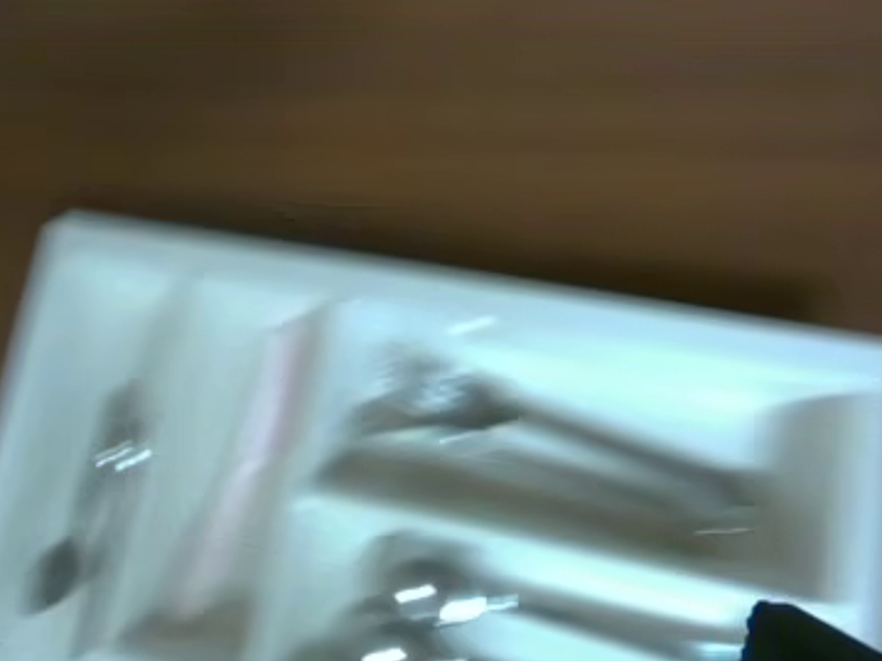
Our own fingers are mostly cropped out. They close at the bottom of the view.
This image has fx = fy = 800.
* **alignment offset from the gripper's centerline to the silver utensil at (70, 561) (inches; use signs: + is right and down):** [-6.6, 9.2]
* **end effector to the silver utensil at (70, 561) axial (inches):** 11.6
